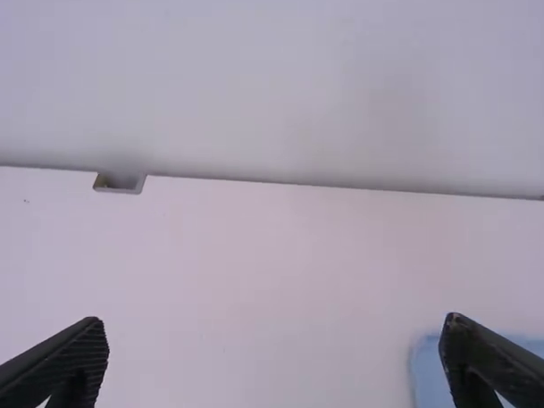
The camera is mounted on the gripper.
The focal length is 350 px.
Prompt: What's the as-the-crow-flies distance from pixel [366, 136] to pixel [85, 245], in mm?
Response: 353 millimetres

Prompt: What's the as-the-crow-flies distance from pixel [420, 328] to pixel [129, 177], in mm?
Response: 413 millimetres

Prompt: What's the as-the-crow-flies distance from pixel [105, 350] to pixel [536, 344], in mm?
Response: 411 millimetres

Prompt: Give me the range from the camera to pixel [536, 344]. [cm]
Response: 34.7 centimetres

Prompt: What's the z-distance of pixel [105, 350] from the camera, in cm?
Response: 9.5 centimetres

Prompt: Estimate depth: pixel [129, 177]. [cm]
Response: 49.2 centimetres

